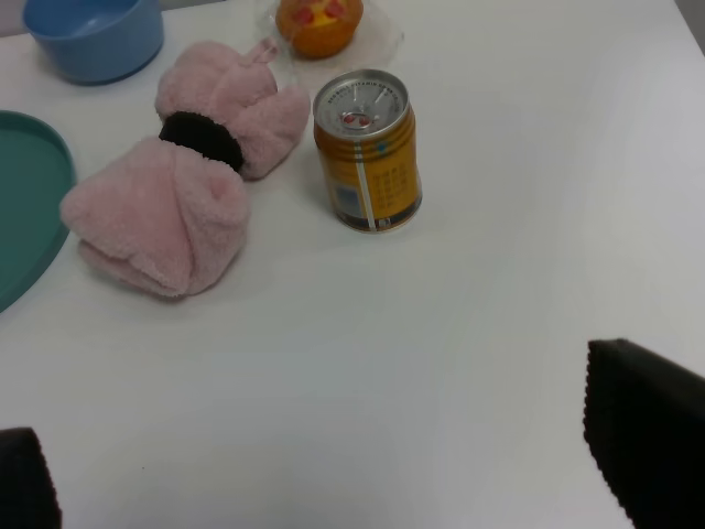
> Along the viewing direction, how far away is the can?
Close to 37.2 cm.
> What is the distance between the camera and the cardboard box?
I don't see the cardboard box anywhere in the frame.
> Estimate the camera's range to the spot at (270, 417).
Close to 36.4 cm.
